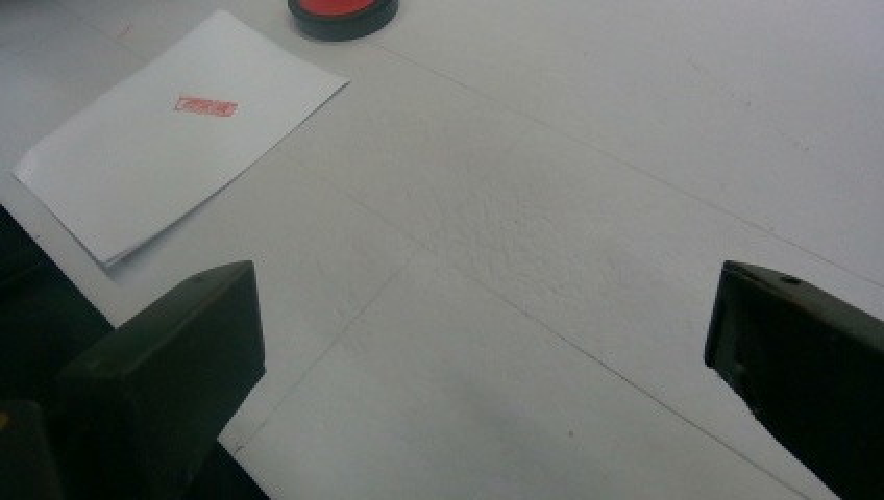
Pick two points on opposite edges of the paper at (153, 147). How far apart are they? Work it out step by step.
True size ≈ 15.1 cm
Opposite edges: (57, 219), (287, 50)
Size in pixels = √((287 - 57)² + (219 - 50)²) = 285 px
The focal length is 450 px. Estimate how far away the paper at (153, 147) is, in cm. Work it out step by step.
Distance = focal length · true size / size in pixels = 450 · 15.1 / 285 = 23.8 cm
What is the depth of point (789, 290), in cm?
7.6
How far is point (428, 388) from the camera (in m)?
0.17
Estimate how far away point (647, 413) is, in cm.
16.1
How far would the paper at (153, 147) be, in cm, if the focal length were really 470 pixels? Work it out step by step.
Distance = focal length · true size / size in pixels = 470 · 15.1 / 285 = 24.9 cm
